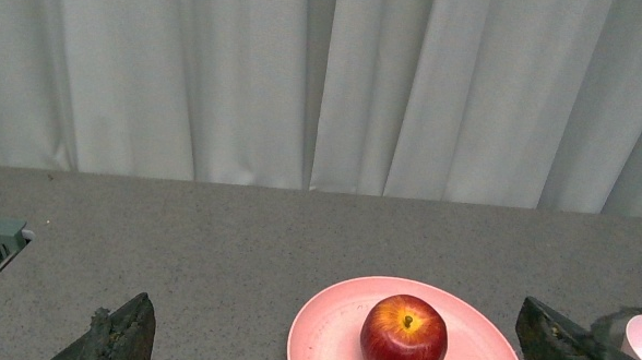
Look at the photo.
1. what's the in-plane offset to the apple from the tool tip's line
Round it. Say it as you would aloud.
nine centimetres right, twenty centimetres down
